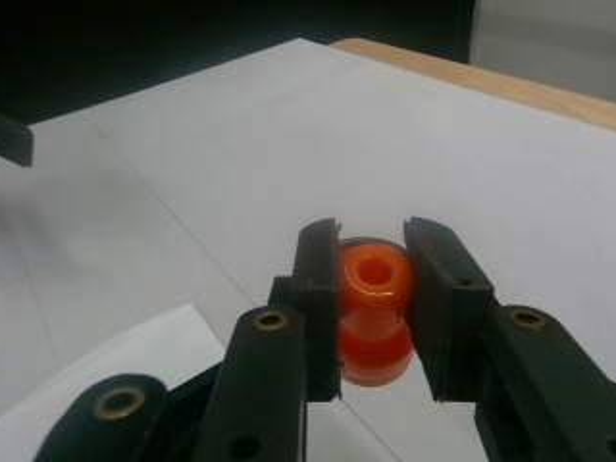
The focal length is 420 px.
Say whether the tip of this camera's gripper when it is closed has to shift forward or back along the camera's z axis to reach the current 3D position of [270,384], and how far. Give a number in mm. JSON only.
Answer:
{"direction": "back", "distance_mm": 56}

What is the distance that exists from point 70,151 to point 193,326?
26.2cm

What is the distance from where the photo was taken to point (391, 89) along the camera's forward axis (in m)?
0.414

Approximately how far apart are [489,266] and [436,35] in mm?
1372

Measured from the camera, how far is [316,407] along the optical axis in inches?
7.06

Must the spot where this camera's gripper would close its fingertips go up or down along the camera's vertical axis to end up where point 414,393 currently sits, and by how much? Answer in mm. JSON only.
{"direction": "down", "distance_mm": 63}

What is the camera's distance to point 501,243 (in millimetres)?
234

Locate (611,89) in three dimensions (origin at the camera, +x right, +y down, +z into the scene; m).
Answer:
(1.027, -0.480, 1.340)

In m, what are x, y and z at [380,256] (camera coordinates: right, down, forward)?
(0.016, 0.006, 0.092)

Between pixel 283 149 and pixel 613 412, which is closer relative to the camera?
pixel 613 412

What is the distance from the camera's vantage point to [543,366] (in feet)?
0.184

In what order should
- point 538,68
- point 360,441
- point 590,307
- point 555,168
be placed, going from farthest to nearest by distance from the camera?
point 538,68 → point 555,168 → point 590,307 → point 360,441

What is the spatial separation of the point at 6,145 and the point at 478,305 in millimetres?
290

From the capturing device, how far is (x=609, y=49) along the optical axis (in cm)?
128.6

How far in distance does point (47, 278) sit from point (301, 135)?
0.697 feet

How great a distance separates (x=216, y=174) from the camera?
33.1cm

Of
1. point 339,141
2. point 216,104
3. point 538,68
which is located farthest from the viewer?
point 538,68

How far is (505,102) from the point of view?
36.6 cm

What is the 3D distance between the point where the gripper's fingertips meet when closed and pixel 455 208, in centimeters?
17.1

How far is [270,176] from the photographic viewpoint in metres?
0.320

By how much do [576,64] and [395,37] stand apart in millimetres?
692

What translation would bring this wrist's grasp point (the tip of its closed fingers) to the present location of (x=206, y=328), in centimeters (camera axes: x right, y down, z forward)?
(-6.7, 4.3, 10.3)

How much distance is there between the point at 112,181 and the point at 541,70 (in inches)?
62.76

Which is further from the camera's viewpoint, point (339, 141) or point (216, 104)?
point (216, 104)

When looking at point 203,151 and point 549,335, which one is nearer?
point 549,335

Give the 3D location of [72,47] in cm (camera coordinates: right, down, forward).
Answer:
(-30.9, -24.2, 56.8)

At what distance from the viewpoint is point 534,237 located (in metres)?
0.233
